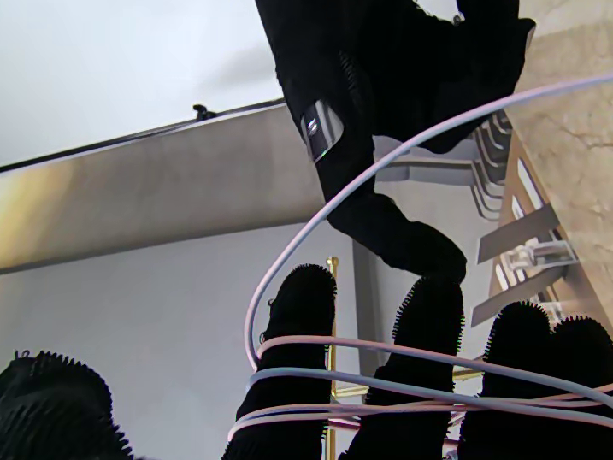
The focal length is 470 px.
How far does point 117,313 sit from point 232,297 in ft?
0.640

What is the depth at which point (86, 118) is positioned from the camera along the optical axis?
187.9 cm

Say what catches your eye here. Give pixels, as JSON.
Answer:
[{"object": "earphone cable", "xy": [433, 398]}]

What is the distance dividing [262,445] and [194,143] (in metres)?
1.031

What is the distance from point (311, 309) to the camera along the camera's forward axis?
0.121 meters

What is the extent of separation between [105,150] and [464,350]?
945mm

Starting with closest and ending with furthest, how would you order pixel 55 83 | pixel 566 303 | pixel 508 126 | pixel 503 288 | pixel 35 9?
1. pixel 566 303
2. pixel 503 288
3. pixel 508 126
4. pixel 35 9
5. pixel 55 83

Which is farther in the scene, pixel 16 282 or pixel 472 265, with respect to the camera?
pixel 16 282

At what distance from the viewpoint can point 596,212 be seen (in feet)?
1.588

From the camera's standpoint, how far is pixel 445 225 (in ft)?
2.449

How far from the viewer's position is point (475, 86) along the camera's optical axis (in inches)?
7.24

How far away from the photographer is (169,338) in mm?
725

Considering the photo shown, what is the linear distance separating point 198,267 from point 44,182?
1.765ft

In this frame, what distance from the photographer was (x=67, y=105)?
1852 millimetres

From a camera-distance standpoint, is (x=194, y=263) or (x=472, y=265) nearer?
(x=472, y=265)

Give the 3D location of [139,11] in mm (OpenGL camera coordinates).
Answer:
(-508, 677, -1581)

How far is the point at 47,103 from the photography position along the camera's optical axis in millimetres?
1856

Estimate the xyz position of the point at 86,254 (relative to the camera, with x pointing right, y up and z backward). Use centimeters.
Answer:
(-39.8, -4.8, -91.9)
